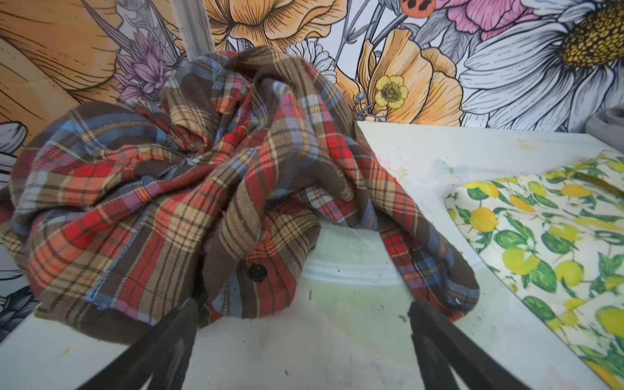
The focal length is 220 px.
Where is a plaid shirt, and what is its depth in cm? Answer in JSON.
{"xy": [159, 199], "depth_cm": 14.4}
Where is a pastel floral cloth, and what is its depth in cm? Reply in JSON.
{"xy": [542, 225], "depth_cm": 20.5}
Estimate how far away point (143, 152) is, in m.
0.15
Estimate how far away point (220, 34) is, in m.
0.41
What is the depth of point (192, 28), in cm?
38.8
